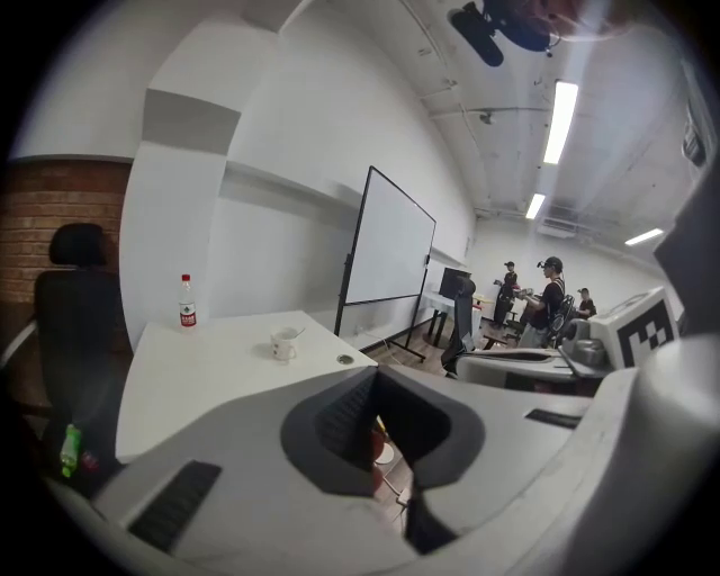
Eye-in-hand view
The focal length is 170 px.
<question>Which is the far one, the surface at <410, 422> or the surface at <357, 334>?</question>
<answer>The surface at <357, 334></answer>
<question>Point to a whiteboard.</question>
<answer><387, 243></answer>
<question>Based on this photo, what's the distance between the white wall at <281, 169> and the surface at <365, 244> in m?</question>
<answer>0.69 m</answer>
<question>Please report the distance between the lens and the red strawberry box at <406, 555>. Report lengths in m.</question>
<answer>Can't see any red strawberry box</answer>
